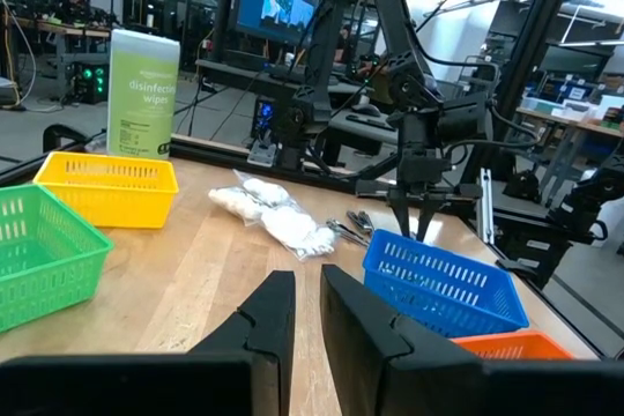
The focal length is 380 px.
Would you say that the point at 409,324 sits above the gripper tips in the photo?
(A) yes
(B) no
(B) no
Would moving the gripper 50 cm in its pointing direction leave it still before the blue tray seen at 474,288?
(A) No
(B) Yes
(A) No
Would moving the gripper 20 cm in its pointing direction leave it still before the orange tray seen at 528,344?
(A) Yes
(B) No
(B) No
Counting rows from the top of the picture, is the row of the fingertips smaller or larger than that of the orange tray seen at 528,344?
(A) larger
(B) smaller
(B) smaller
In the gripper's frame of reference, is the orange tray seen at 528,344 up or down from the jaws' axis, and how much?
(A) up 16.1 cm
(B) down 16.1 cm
(B) down 16.1 cm
